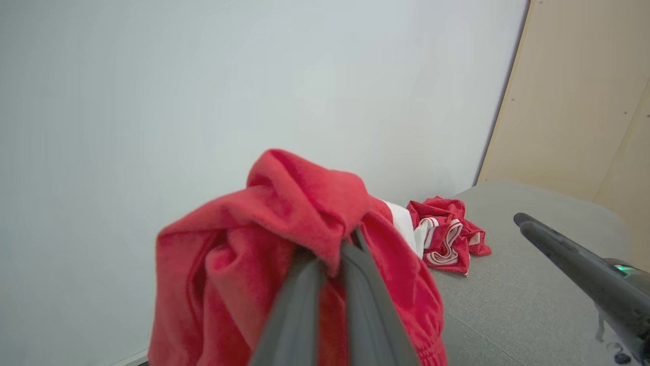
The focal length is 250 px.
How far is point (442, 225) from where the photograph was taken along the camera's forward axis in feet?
1.595

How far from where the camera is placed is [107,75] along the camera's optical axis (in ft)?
1.243

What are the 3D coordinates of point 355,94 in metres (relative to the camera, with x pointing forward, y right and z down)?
(0.723, 0.091, -0.289)

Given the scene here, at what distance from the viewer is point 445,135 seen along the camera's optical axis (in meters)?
1.143

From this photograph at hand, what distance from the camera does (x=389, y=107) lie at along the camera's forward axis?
2.736 feet

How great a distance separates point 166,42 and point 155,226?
346 mm

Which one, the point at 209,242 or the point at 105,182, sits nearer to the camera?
the point at 209,242

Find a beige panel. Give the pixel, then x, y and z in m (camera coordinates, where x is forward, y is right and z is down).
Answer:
(584, 91), at (1.092, 1.221, -0.482)

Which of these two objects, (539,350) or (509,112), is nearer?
(539,350)

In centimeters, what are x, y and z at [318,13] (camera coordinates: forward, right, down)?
(57.0, -1.4, -42.1)

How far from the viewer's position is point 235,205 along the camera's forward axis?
0.082 meters

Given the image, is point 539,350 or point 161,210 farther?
point 161,210

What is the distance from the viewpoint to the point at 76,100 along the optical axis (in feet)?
1.197

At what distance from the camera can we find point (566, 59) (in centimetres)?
110.9

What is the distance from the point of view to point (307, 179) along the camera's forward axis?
8.5 centimetres

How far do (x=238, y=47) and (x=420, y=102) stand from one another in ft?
2.294

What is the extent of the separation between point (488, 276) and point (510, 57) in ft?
4.586

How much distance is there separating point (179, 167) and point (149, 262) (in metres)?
0.214
